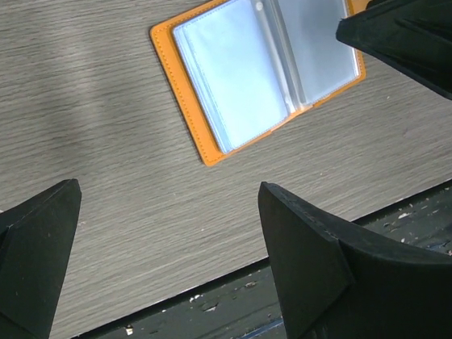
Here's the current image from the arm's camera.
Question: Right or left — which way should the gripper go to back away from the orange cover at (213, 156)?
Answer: Left

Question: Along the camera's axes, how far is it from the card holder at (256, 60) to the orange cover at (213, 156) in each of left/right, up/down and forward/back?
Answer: Left 2.9 cm / down 6.8 cm / forward 1.0 cm

